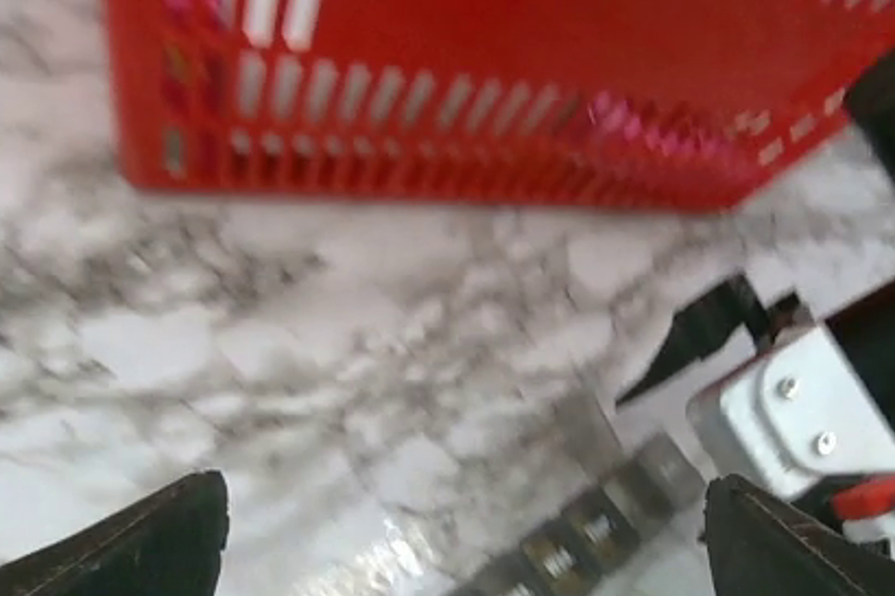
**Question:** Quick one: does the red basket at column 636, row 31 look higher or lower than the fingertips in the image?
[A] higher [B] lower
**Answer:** A

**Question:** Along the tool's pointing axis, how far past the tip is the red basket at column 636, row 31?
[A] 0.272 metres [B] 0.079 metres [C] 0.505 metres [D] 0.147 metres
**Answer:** A

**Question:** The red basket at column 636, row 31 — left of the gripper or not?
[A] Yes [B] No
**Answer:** B

